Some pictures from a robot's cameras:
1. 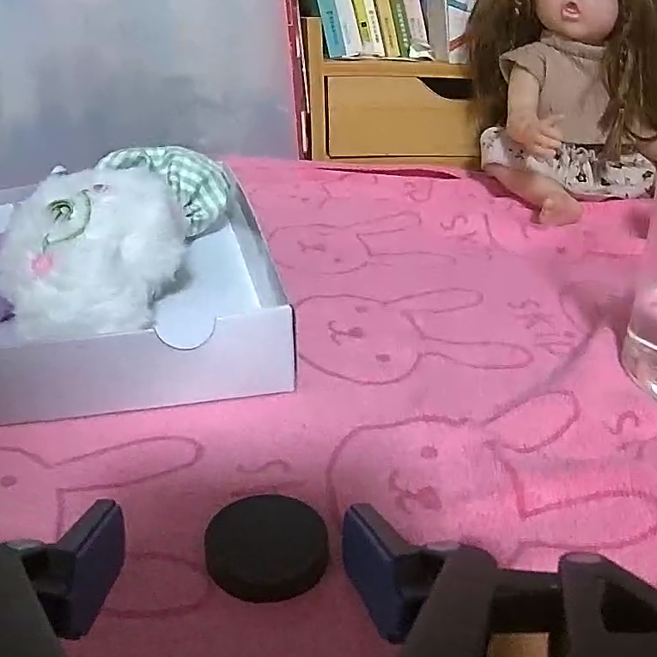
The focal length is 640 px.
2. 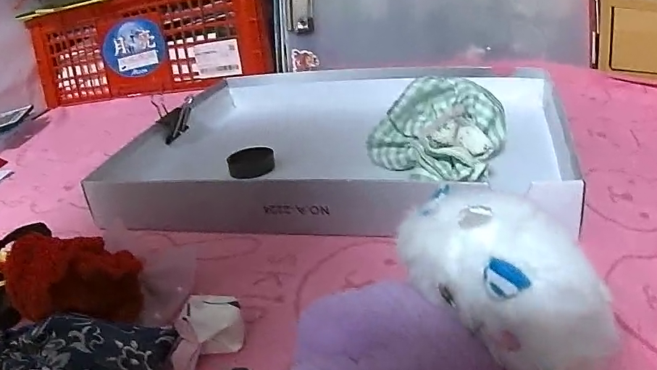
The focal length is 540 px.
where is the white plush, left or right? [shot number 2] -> right
